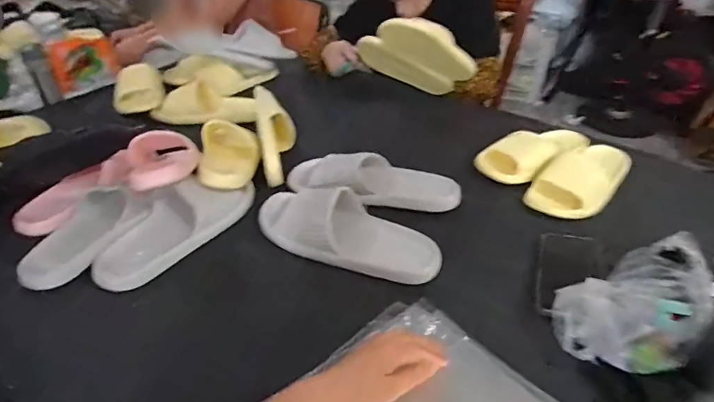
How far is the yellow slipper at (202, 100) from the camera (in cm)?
100.0
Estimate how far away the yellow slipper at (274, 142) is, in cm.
80.9
